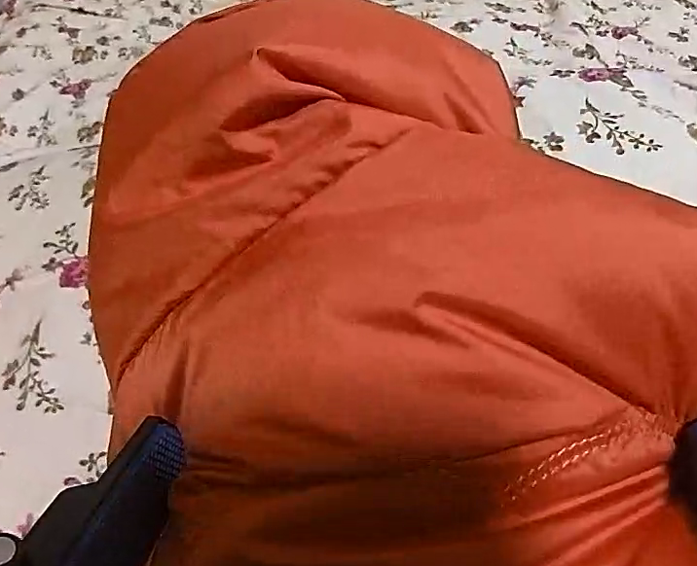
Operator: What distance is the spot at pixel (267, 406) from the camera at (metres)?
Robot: 0.094 metres.
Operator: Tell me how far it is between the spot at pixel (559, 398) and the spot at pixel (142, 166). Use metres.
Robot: 0.094 metres.
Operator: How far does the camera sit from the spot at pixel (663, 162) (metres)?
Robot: 0.220 metres.
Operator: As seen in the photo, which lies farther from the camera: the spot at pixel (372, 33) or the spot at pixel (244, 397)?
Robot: The spot at pixel (372, 33).
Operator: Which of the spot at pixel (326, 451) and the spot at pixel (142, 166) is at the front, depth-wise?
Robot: The spot at pixel (326, 451).
